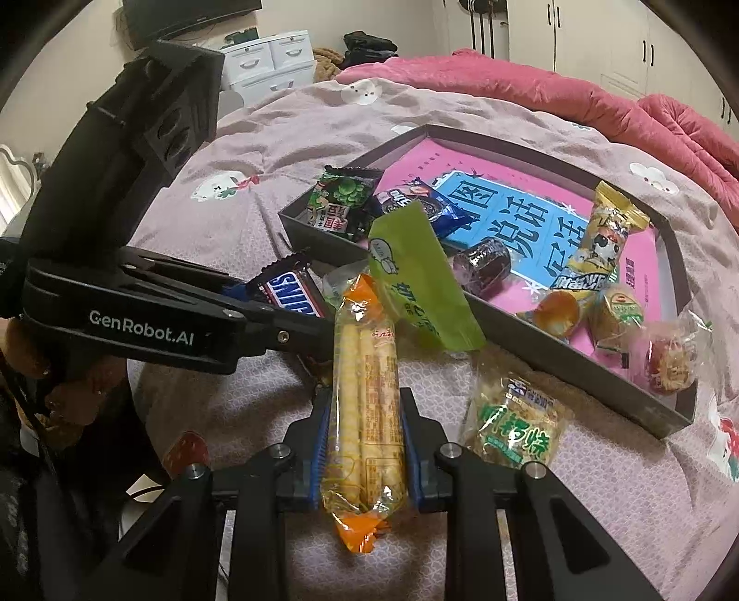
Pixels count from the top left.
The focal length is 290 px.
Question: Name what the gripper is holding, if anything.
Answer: A clear packet of yellow stick-shaped snacks

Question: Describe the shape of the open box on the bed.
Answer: Rectangular and shallow

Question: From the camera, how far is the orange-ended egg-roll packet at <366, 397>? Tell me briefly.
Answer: Around 96 millimeters.

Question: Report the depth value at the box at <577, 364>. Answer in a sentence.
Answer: I'd estimate 106 millimeters.

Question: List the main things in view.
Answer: A black gripper, wrapped snacks, a shallow grey box, a patterned bed cover, a pink quilt, white drawers and white cabinets are in view.

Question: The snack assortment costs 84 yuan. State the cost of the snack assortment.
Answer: 84 yuan

